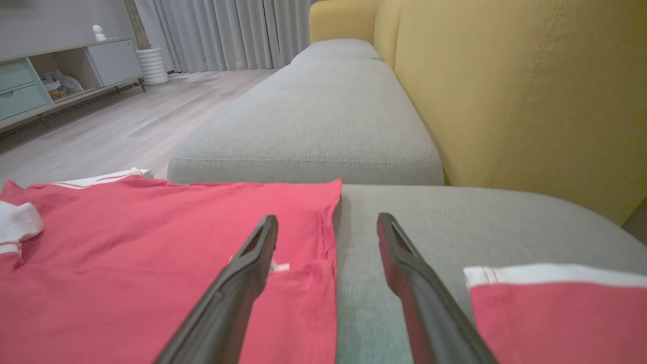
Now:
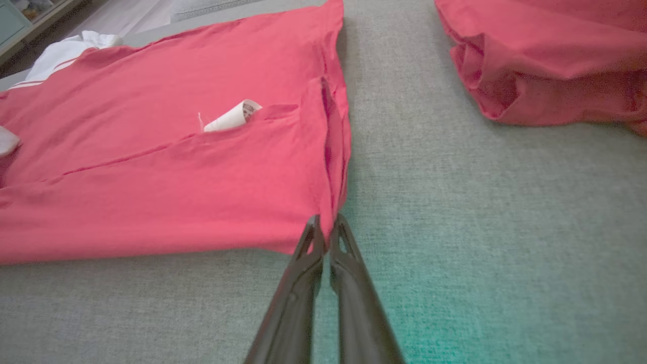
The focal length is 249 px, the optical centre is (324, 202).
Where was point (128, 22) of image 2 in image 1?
[146, 119]
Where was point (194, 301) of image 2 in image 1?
out of view
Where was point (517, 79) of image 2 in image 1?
out of view
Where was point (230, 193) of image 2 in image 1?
out of view
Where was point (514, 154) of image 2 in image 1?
out of view
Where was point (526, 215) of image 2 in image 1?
out of view
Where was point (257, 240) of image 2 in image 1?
out of view
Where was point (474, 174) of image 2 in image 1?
out of view
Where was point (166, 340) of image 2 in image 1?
out of view
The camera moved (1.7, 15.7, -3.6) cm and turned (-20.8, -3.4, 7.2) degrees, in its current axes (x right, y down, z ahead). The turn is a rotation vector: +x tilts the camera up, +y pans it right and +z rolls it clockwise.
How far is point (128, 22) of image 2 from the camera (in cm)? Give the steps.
Match in image 1: (146, 119)
Lens distortion: too large to triangulate
Estimated depth ≈ 158.0 cm
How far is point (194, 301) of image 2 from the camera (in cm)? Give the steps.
Match in image 1: out of view, so can't triangulate
Estimated depth ≈ 12.1 cm
